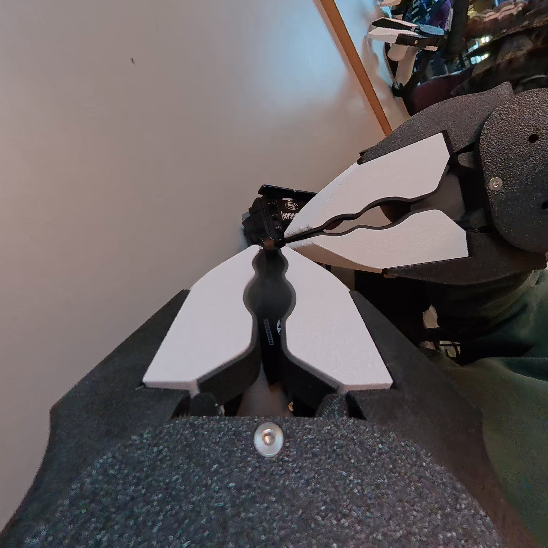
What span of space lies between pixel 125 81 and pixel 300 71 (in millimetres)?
221

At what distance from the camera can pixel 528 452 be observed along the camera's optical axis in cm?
21.3

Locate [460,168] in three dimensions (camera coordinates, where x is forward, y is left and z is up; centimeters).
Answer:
(12.3, -9.2, 5.3)

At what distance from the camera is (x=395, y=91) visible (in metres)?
0.56

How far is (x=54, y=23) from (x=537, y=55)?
1521mm

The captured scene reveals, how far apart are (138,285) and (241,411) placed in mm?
90

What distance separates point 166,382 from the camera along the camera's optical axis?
0.207 ft

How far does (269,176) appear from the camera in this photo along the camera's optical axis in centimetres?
20.0

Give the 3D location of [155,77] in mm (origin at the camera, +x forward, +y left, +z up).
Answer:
(140, 69, 114)

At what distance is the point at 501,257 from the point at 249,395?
15.1 centimetres

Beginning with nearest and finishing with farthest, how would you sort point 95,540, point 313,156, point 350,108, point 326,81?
1. point 95,540
2. point 313,156
3. point 326,81
4. point 350,108

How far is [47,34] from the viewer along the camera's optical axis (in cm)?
10.5

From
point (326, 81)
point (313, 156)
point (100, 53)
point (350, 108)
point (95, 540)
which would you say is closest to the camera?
point (95, 540)

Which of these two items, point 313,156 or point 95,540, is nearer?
point 95,540

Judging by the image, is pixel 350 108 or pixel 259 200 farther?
pixel 350 108

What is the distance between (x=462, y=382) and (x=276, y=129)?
1.084 feet

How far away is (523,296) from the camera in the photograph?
0.949ft

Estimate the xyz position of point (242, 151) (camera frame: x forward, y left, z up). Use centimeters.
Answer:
(18.2, 2.4, 9.2)

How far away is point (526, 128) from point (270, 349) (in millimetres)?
167

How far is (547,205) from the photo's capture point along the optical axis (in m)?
0.11

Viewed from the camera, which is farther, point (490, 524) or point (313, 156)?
point (313, 156)

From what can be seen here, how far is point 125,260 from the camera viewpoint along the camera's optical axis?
11.3 cm

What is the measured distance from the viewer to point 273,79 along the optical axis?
0.757 feet
